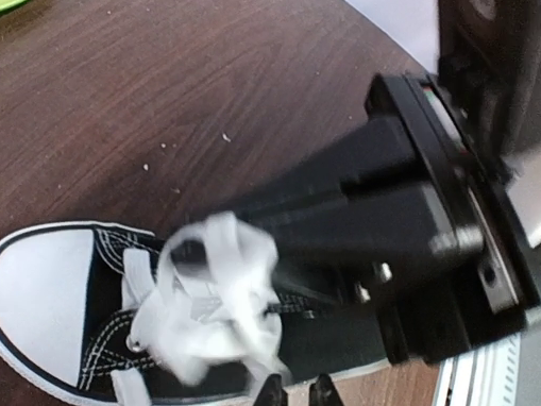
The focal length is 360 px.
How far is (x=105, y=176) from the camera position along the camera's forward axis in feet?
0.67

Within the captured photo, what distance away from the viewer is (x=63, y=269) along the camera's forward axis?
155 millimetres

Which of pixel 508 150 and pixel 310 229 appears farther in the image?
pixel 310 229

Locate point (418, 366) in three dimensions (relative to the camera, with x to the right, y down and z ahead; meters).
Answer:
(0.114, 0.128, 0.244)

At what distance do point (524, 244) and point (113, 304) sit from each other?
0.17 metres

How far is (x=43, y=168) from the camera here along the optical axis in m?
0.19

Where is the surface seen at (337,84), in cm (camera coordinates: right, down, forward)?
(7.0, -12.6, 36.3)

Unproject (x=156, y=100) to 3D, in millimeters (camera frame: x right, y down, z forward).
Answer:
(-84, -74, 246)

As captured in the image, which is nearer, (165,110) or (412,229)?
(412,229)

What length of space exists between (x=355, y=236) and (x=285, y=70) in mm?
279

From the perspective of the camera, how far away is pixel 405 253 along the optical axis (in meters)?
0.08

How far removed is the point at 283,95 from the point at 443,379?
11.23 inches

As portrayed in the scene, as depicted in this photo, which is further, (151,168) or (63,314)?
(151,168)

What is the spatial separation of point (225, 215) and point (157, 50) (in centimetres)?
22.8

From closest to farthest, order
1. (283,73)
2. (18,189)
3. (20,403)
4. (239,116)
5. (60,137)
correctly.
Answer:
(20,403) < (18,189) < (60,137) < (239,116) < (283,73)

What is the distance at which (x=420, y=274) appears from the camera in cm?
9.0

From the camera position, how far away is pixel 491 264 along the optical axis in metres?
0.09

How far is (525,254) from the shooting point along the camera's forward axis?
0.259ft

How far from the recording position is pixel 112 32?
256 mm

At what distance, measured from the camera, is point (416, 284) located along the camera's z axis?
10.1 centimetres

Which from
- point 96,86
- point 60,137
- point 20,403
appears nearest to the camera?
point 20,403

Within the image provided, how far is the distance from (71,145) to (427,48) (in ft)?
1.85

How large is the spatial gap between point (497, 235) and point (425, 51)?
1.860 feet
